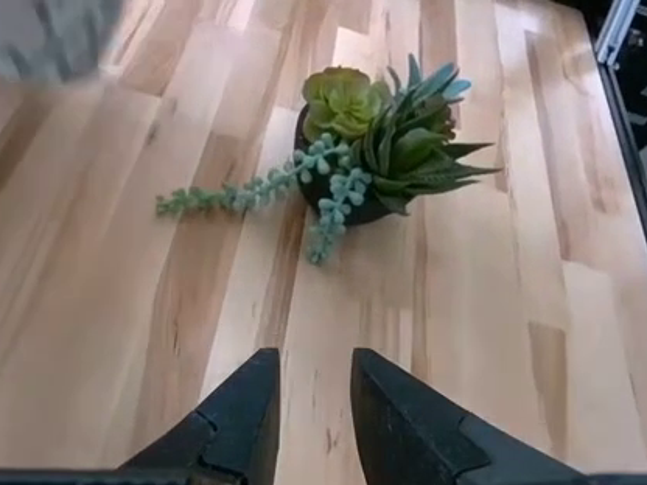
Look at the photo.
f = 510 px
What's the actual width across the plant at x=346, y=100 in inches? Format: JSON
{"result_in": 2.0}

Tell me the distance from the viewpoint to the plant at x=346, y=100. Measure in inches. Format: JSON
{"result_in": 13.3}

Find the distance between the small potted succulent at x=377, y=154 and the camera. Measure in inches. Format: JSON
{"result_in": 12.3}

